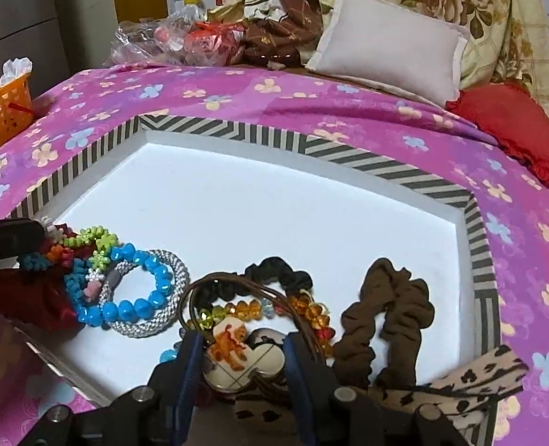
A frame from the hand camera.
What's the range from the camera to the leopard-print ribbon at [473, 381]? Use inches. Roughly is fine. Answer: about 3 inches
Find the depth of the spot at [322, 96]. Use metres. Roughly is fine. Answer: about 0.39 metres
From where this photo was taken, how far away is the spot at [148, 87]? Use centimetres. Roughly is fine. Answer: about 43 centimetres
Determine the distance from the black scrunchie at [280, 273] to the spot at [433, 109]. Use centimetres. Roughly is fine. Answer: about 43 centimetres
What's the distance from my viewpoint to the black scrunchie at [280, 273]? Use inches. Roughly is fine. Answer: about 6 inches
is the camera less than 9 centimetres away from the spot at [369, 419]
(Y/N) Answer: Y
